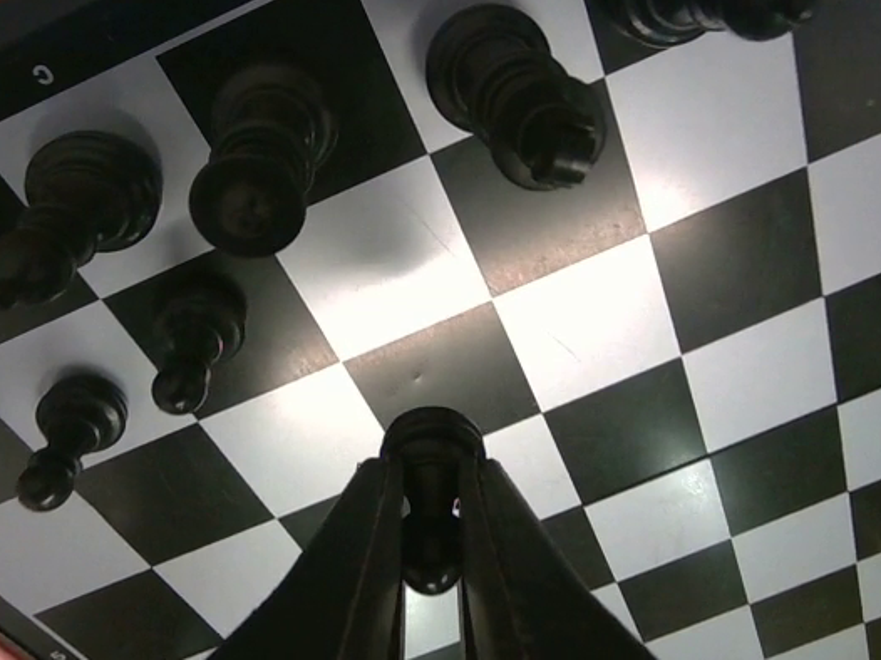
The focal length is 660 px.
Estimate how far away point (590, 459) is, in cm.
14.7
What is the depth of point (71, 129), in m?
0.10
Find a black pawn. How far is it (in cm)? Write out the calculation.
Pixel: (82, 416)
Opposite edges: (17, 492), (112, 382)
Span in the image = √((112 − 17)² + (492 − 382)²) = 145 px
Real span ≈ 2.4 cm
Distance from the camera = focal length × real span / span in the image = 660 × 2.4 / 145 = 10.9 cm
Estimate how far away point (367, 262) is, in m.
0.12
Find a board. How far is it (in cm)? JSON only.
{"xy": [704, 345], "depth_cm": 13.6}
